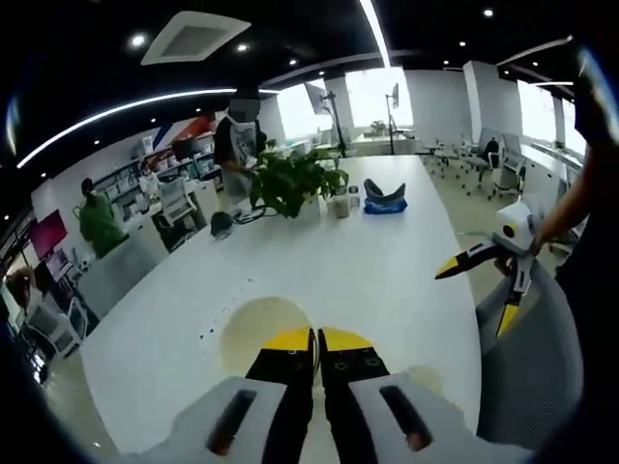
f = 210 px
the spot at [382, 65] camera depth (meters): 3.87
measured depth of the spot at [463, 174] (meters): 3.16
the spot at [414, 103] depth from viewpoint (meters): 4.16
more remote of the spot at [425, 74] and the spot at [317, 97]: spot at [425, 74]
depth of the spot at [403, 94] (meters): 4.11
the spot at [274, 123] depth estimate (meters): 5.45
